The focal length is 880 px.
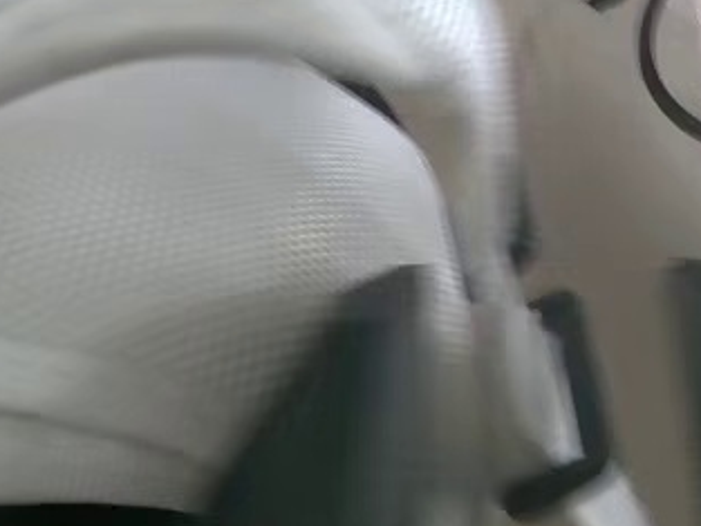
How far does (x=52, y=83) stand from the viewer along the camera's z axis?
91 mm

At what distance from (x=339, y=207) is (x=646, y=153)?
242 mm

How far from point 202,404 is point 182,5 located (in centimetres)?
4.1

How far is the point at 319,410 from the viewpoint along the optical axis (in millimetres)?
69

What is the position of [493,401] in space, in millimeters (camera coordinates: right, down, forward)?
(17, 17, 105)

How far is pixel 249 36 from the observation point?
9.6 centimetres

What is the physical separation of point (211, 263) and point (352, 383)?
24 millimetres

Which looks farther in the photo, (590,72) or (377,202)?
(590,72)

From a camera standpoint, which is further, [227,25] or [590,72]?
[590,72]

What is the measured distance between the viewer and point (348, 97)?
0.338 feet

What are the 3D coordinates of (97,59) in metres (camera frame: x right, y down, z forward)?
(-0.025, -0.020, 0.092)

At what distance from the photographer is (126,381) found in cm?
8.3

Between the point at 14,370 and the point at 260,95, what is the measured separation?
0.122 feet

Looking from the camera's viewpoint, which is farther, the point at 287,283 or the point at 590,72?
the point at 590,72

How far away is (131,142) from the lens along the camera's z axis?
0.09 meters

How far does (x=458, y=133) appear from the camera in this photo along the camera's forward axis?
0.10 meters

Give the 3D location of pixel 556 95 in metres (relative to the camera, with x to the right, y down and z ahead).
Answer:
(0.073, -0.060, 0.305)

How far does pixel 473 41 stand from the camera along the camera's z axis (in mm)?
106

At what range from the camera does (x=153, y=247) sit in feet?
0.29

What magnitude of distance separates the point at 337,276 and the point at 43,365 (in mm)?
28

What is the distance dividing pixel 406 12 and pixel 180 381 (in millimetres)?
48
